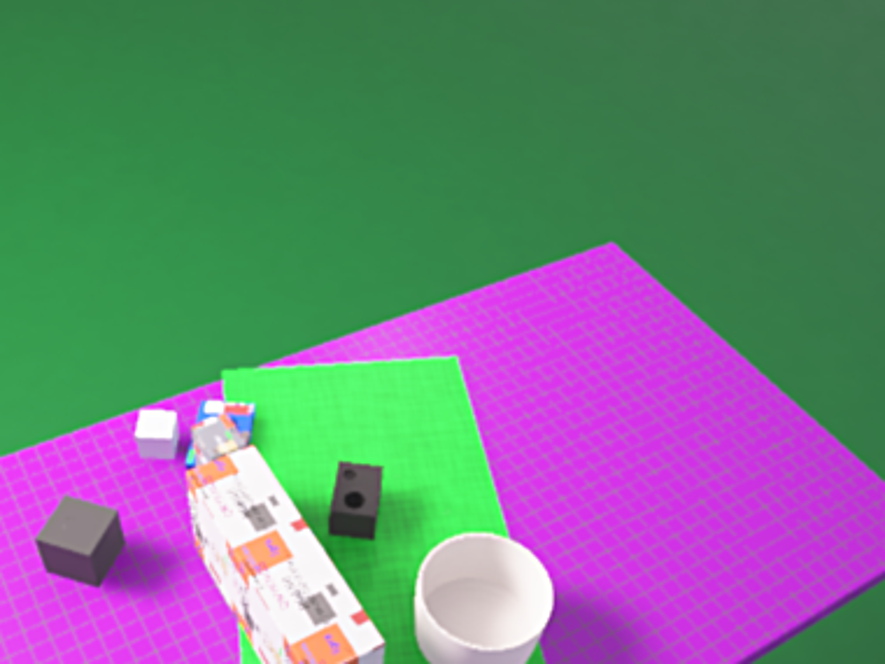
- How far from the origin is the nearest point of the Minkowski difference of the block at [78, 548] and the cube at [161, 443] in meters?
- 0.095 metres
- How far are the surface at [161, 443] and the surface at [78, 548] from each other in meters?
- 0.151 metres
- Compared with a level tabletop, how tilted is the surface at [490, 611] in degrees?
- 0 deg
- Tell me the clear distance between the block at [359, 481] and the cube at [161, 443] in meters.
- 0.161 metres
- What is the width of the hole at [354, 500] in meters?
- 0.020 metres
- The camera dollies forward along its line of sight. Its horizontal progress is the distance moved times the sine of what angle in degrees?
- 48 deg
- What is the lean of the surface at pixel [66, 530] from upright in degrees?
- 90 deg
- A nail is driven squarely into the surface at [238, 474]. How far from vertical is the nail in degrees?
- 0 deg
